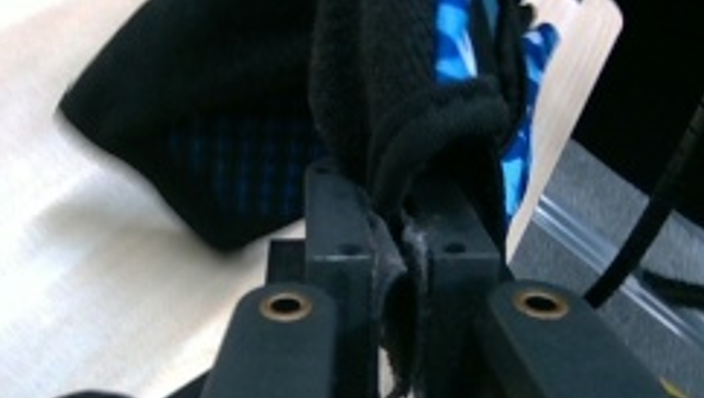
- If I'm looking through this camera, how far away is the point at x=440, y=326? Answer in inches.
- around 3in
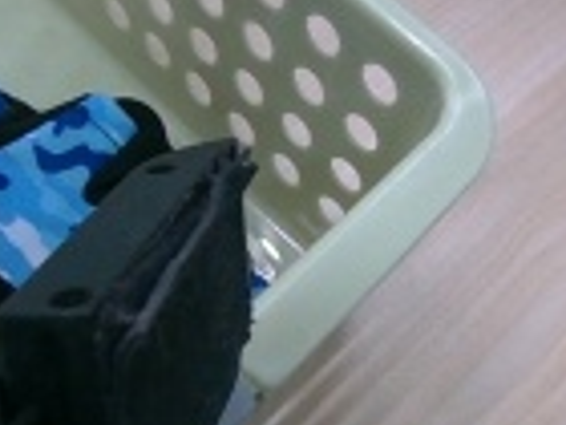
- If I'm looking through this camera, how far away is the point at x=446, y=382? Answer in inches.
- around 8in
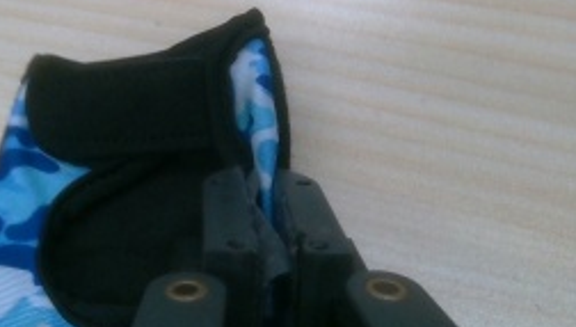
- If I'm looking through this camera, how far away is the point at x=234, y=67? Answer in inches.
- around 4in
